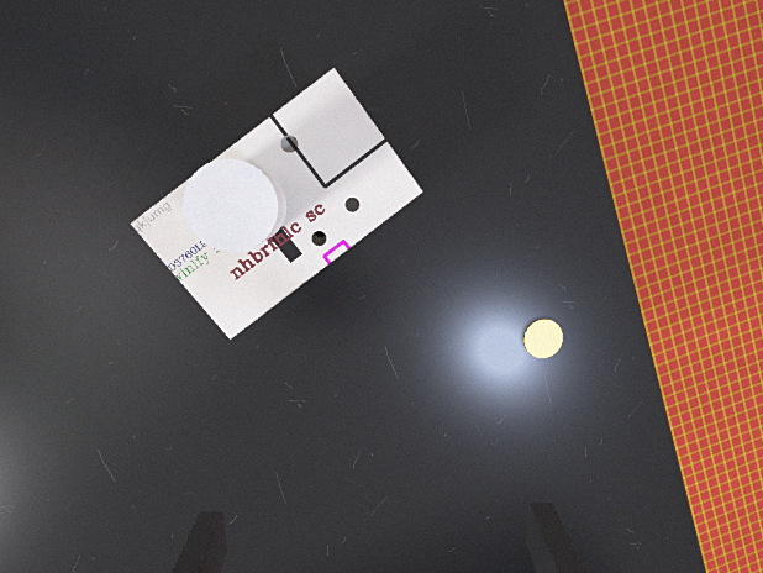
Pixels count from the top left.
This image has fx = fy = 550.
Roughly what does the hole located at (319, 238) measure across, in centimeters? 0.6 cm
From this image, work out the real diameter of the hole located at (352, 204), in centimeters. 0.6 cm
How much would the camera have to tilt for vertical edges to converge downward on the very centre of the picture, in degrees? 10 degrees
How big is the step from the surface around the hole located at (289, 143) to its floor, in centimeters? 0.6 cm
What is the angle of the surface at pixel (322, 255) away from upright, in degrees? 90 degrees
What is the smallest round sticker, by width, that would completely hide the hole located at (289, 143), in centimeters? 0.7 cm
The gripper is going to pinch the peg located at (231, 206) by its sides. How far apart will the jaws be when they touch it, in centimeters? 3.0 cm
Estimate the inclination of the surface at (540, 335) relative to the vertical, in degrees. 90 degrees
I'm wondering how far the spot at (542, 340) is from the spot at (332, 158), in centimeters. 16.5 cm
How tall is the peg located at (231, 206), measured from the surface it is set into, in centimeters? 4.3 cm
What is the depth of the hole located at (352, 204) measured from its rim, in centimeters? 1.1 cm
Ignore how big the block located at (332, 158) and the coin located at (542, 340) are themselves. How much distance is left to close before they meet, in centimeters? 10.4 cm
